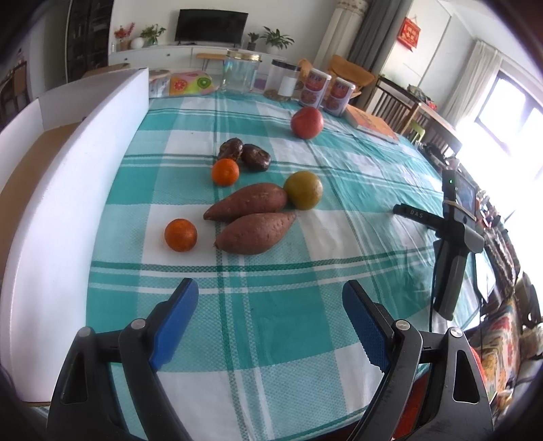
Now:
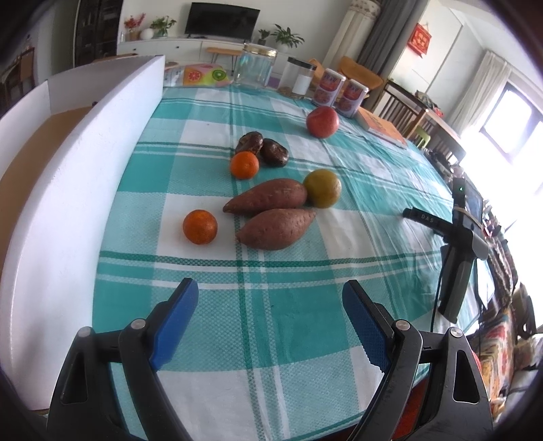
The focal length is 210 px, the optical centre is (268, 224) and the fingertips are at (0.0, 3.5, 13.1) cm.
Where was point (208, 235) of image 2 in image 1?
[187, 243]
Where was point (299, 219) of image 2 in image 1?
[276, 223]
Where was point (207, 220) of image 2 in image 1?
[186, 228]
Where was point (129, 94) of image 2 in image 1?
[114, 109]
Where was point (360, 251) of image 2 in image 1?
[345, 251]
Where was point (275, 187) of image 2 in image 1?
[252, 192]
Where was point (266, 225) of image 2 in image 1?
[241, 230]
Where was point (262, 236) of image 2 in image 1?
[238, 241]
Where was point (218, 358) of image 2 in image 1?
[200, 359]
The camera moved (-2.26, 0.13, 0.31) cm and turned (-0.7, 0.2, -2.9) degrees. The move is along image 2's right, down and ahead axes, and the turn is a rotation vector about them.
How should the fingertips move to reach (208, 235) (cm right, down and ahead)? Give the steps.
Same point in image 1: (187, 243)
Lens distortion: too large to triangulate
Depth by eye ≈ 17.8 cm
Right of the camera ≈ -5.3 cm
Down from the camera ≈ 1.0 cm
Offset = (right, down, depth) - fingertips = (-5.3, 1.0, 17.8) - (0.0, 3.5, 13.1) = (-5.3, -2.5, 4.7) cm
Between the fingers? no
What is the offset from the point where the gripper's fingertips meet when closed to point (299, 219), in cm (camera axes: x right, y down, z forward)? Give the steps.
Same point in image 1: (276, 223)
Lens distortion: small
Corrected for the turn = (276, 223) rotated by (0.7, -0.2, 2.9) degrees = (275, 221)
Shift in x = 275 - 299 = -24 px
Pixels from centre = 275 - 268 = 7 px
Depth = (focal length · move right - pixels from centre · move ahead) / shift = (210 · (-2.26) - 7 · 0.31) / (-24) = (-474.6 - 2.17) / (-24) = -476.77 / (-24) = 19.9 cm
Right of the camera = (x - centre x) · depth / focal length = (299 - 268) · 19.9 / 210 = 2.9 cm
Down from the camera = (y - centre y) · depth / focal length = (219 - 224) · 19.9 / 210 = -0.5 cm
Offset = (right, down, depth) - fingertips = (2.9, -0.5, 19.9) - (0.0, 3.5, 13.1) = (2.9, -4.0, 6.8) cm
Between the fingers? no
